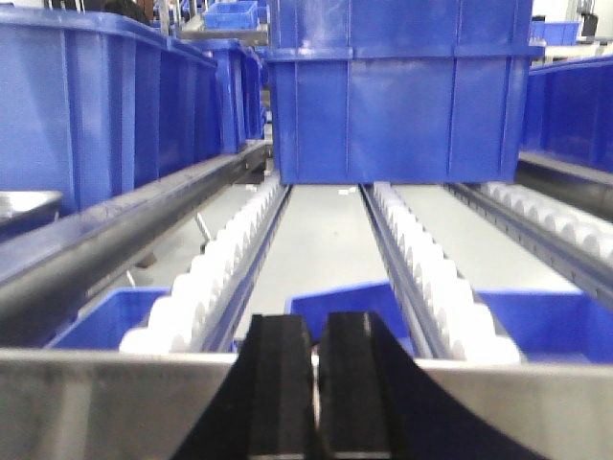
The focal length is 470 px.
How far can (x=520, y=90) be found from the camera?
0.591 metres

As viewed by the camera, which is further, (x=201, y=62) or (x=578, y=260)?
(x=201, y=62)

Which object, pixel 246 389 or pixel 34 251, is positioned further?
pixel 34 251

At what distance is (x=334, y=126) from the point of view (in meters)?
0.608

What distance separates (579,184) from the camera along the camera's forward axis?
0.636 metres

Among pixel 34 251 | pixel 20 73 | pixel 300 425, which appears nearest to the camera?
pixel 300 425

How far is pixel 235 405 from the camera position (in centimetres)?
7.9

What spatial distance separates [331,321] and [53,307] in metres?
0.221

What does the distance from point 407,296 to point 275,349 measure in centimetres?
25.1

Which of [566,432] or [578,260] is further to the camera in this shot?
[578,260]

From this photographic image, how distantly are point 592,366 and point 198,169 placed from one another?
60.3 centimetres

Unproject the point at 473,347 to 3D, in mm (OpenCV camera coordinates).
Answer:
(82, 65, 232)

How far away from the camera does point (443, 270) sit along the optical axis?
0.316 m

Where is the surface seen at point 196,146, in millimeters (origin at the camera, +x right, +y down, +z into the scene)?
(-167, -105, 729)

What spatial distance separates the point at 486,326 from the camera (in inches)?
9.66

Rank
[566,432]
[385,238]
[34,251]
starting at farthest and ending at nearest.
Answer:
[385,238] > [34,251] > [566,432]

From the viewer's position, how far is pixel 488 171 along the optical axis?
2.129ft

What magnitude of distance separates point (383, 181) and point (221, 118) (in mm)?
348

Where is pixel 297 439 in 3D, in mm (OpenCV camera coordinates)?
(-1, 34, 71)

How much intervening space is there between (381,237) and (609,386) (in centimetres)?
38.9

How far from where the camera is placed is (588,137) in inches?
27.48

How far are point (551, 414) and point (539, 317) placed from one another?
86.1 centimetres

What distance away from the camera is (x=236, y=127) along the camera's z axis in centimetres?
89.9
